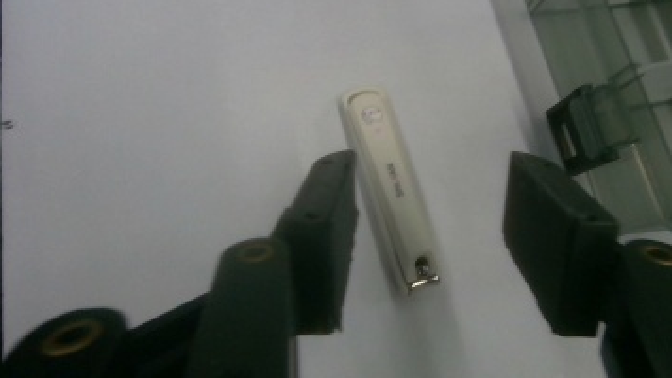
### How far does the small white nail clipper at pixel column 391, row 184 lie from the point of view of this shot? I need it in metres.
0.14 metres

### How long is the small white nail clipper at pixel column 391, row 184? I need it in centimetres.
7 centimetres

